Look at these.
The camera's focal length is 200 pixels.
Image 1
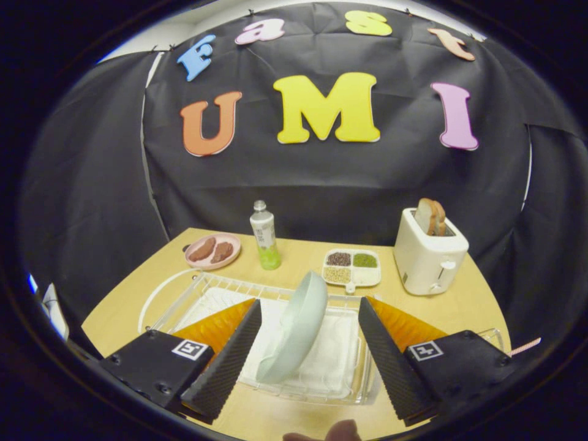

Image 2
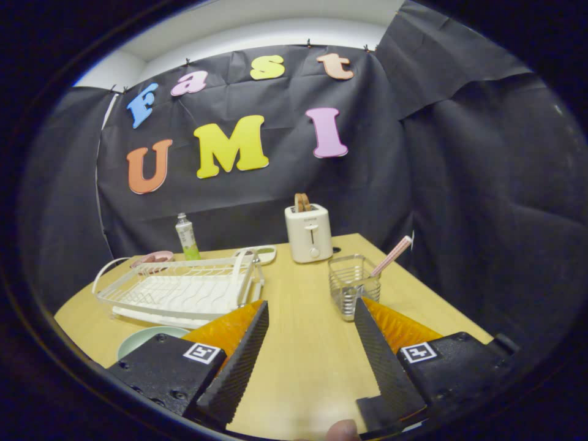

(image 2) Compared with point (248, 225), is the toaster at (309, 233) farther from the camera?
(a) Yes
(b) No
(b)
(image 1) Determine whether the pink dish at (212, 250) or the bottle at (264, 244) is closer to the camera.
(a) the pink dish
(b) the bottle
(b)
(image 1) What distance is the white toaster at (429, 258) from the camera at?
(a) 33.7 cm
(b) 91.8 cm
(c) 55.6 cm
(a)
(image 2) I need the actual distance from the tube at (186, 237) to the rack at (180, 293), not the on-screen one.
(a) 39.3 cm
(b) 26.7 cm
(b)
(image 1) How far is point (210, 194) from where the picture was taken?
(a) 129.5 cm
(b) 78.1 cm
(b)
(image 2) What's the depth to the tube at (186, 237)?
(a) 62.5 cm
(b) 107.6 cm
(a)
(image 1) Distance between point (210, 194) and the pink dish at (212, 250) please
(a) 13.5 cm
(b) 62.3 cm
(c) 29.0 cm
(c)
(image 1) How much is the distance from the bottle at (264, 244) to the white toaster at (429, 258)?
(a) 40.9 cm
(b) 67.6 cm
(a)
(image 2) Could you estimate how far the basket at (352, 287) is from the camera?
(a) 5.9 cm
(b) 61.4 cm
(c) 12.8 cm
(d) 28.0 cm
(d)
